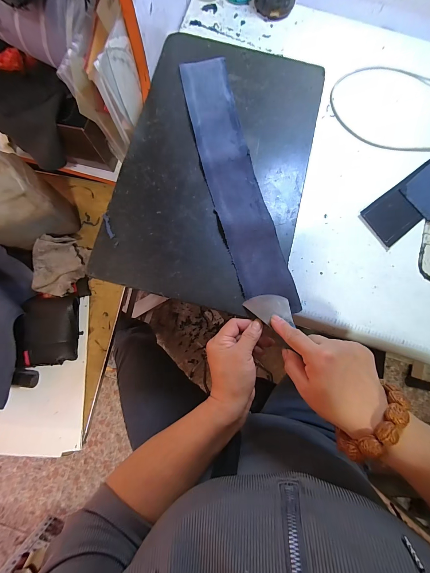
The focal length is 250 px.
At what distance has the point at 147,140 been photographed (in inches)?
14.17

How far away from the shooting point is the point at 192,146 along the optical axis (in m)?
0.355

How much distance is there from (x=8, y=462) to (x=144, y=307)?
0.804m

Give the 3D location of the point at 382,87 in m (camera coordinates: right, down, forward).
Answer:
(0.268, -0.319, 0.398)

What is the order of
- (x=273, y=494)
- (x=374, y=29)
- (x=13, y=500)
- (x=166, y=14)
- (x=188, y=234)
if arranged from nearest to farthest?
(x=273, y=494) < (x=188, y=234) < (x=166, y=14) < (x=374, y=29) < (x=13, y=500)

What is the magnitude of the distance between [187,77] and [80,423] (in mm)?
649

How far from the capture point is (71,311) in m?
0.523

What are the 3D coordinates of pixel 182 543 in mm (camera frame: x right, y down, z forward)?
(-23, 181, 175)

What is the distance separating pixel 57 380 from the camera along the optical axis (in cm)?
51.9

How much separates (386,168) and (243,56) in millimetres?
278

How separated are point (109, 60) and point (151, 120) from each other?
78mm

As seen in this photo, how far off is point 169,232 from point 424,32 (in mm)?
559

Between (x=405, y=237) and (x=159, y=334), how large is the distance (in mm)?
923

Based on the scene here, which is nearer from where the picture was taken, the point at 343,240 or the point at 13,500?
the point at 343,240

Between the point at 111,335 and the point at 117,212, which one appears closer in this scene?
the point at 117,212

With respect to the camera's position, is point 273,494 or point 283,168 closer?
point 273,494

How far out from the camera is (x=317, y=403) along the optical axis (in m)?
0.235

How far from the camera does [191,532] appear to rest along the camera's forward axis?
0.181m

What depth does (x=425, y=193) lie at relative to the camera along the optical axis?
0.368 meters

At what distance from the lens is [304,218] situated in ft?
1.209

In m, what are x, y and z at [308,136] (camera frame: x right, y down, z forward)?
(0.136, -0.219, 0.362)

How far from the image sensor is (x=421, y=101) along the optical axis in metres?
0.403

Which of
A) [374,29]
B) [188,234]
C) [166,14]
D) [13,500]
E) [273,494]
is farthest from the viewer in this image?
[13,500]
